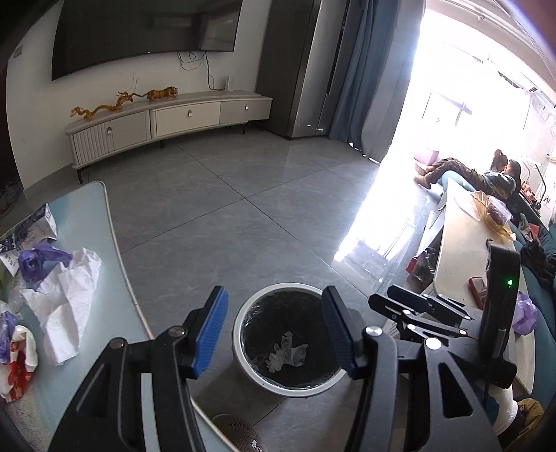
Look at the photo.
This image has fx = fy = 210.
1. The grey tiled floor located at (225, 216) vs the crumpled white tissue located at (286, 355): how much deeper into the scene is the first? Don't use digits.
Forty-nine centimetres.
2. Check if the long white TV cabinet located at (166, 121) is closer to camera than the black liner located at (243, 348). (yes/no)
No.
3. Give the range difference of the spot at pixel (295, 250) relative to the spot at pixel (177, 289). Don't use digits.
Twenty-three centimetres.
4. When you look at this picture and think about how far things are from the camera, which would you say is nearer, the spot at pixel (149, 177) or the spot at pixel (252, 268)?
The spot at pixel (252, 268).
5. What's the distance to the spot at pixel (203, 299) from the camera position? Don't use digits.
Sixty-six centimetres.
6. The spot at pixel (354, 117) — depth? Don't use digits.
Two hundred centimetres.
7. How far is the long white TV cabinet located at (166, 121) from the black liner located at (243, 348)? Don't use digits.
One hundred fifty-six centimetres.
